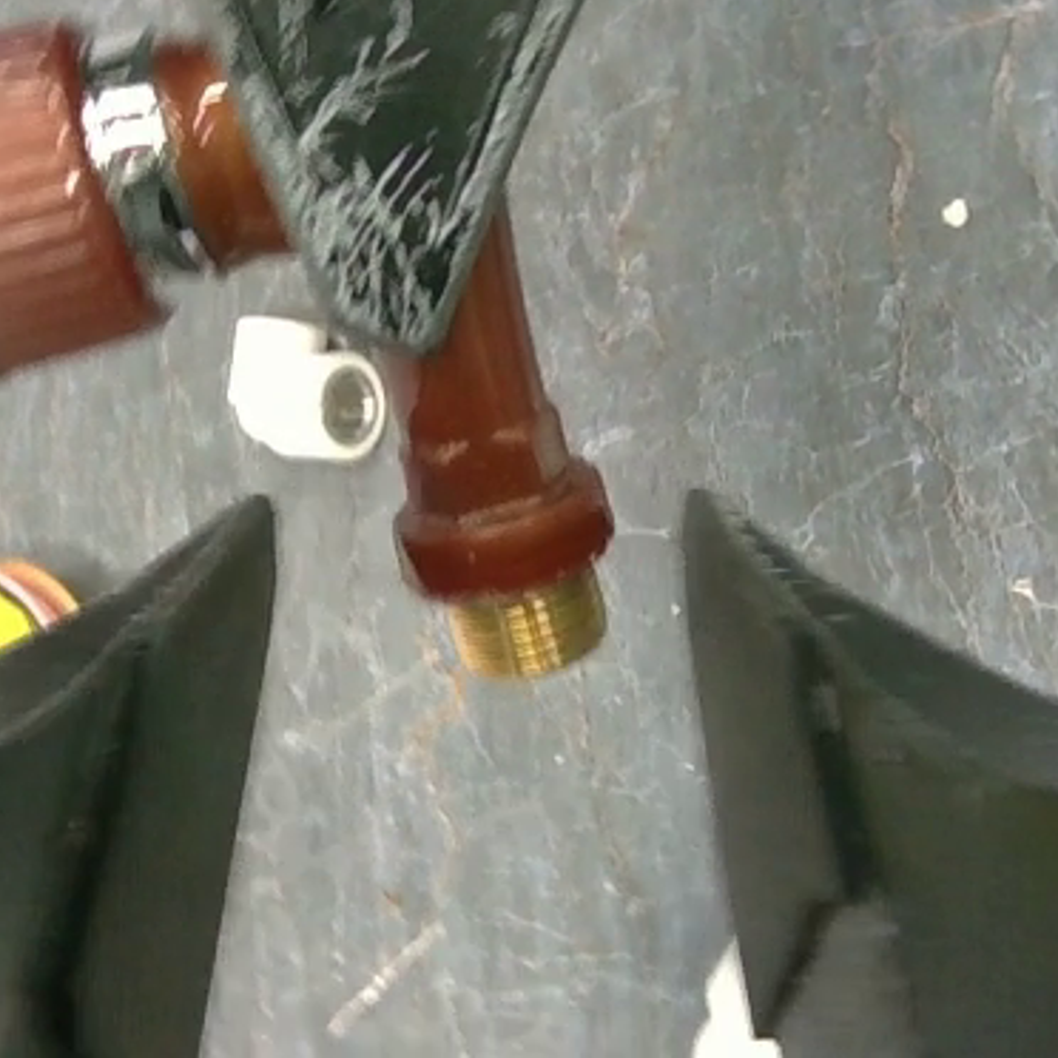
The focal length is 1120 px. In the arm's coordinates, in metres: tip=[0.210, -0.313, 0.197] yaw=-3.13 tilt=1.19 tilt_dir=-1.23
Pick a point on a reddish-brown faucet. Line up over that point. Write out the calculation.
Reddish-brown faucet: pixel (32, 177)
Going straight down, the gripper lands at: (481, 518)
Offset right in the image ~ -0.007 m
Offset up in the image ~ 0.031 m
Image right, in the arm's axes = (cos(yaw), sin(yaw)) = (cos(-3.13), sin(-3.13)) = (-1.000, -0.012)
Image up, in the arm's axes = (-sin(yaw), cos(yaw)) = (0.012, -1.000)
Move = offset right * image right + offset up * image up = -0.007 * (-1.000, -0.012) + 0.031 * (0.012, -1.000) = (0.007, -0.031) m
Target = tip + move = (0.210, -0.313) + (0.007, -0.031) = (0.217, -0.344) m
Length of the move = sqrt(0.007**2 + (-0.031)**2) = 0.032 m
Lined up to begin with (within 0.02 m)? 0.032 >= 0.02, so no
